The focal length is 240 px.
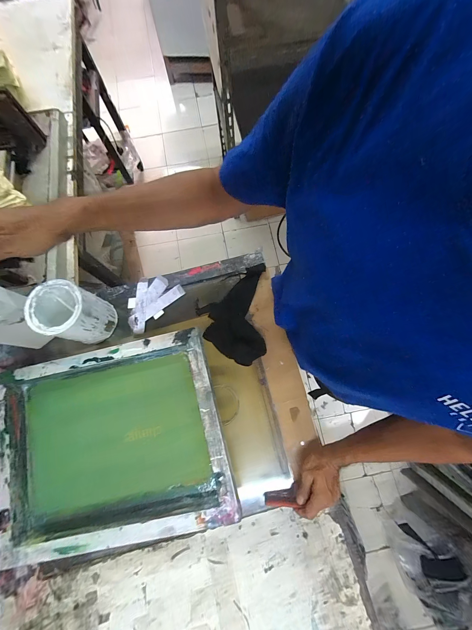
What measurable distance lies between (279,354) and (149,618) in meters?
0.561

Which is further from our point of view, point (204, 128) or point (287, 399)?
point (204, 128)

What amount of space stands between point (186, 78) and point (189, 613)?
2.645 m

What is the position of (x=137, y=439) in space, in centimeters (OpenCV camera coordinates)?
(-20.8, 26.3, 50.7)

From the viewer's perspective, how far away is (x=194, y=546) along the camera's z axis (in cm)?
48.6

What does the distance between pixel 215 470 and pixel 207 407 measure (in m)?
0.113

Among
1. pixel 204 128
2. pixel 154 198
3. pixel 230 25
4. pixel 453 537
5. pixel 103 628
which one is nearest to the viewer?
pixel 154 198

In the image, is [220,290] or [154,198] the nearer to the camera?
[154,198]

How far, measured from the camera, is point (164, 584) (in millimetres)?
470

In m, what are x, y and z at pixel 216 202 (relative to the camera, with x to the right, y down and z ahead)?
(-0.031, -0.180, 0.387)

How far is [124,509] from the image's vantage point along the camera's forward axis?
47.9 centimetres

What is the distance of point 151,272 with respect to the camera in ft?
4.892

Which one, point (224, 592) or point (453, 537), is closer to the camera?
point (224, 592)

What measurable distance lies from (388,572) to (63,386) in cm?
151.0

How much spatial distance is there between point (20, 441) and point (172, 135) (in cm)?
188.2

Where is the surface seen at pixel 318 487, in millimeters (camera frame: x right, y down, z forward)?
(156, 323, 453)

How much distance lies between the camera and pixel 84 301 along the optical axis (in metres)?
0.478

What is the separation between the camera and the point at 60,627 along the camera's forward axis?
1.482 feet

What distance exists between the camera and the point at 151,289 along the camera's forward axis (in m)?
0.621

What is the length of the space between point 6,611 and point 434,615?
4.833 feet

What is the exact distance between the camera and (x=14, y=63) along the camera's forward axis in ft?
2.530

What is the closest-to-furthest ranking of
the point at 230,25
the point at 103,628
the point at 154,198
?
the point at 154,198, the point at 103,628, the point at 230,25

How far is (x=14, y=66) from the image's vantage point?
0.770 m
